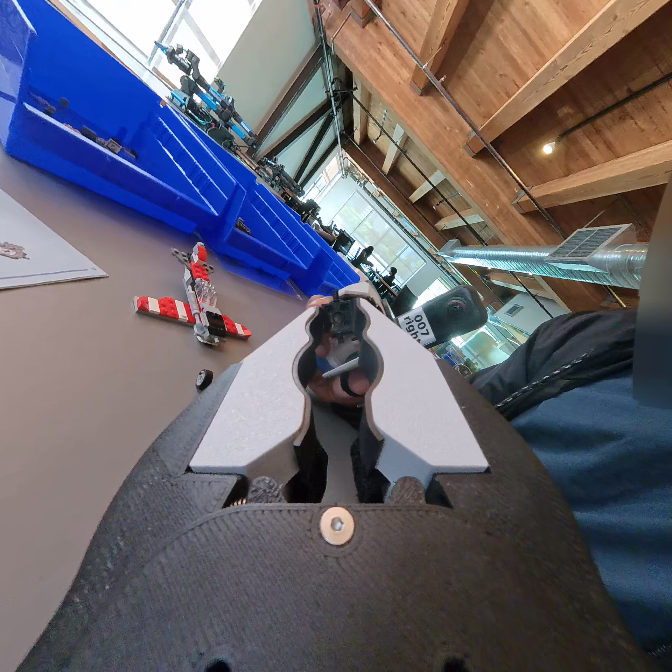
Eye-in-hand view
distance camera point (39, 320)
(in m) 0.166
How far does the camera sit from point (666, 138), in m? 2.476
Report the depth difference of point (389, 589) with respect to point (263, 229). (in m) -0.594
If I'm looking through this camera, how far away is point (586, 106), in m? 2.789
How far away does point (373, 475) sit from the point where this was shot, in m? 0.279
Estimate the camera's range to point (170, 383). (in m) 0.200
